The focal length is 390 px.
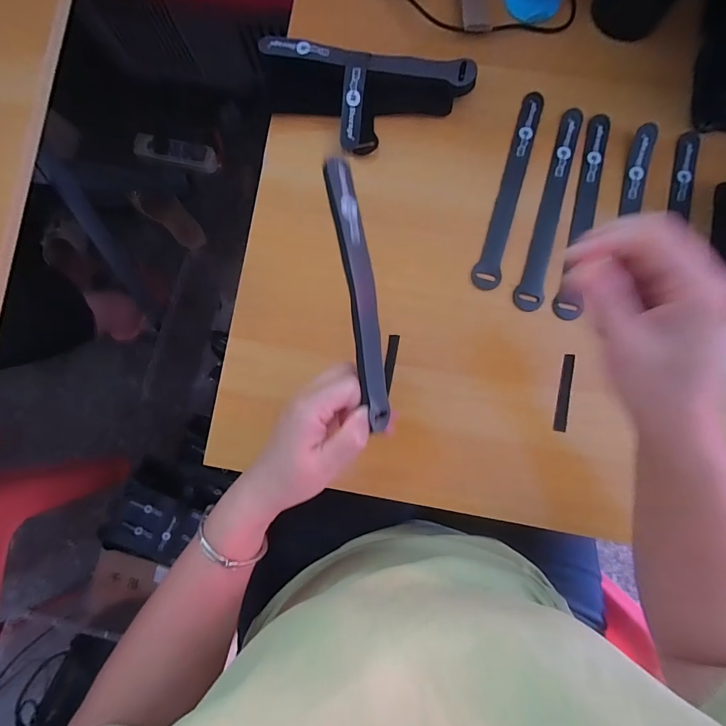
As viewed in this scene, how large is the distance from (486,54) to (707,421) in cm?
40.5

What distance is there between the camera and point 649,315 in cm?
19.6

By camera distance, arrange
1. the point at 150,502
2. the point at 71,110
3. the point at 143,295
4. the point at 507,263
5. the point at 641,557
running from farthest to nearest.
the point at 71,110 → the point at 143,295 → the point at 150,502 → the point at 507,263 → the point at 641,557

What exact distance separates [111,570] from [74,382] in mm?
415

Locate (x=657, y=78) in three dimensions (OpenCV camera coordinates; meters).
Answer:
(0.304, -0.294, 0.402)

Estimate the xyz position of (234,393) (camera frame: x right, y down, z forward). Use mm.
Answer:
(-122, 29, 371)

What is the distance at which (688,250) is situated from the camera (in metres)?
0.19

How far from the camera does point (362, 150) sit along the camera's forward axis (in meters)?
0.39

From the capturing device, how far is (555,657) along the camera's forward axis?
0.19m

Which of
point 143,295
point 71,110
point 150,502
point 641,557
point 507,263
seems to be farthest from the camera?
point 71,110

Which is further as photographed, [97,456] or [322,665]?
[97,456]

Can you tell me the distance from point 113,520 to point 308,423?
59.7 cm

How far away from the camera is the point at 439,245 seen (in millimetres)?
388

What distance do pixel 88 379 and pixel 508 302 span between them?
0.91 meters

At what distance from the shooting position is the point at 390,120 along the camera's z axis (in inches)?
15.69

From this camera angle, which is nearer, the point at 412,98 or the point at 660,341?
the point at 660,341

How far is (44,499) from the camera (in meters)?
0.69

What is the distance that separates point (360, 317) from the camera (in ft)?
0.88

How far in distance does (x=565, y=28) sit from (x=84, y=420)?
107.3 cm

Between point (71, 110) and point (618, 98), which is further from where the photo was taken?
point (71, 110)

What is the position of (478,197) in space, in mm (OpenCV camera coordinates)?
(114, -163, 384)

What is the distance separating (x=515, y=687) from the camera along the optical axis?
181 millimetres

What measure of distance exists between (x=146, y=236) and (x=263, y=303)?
0.80 metres
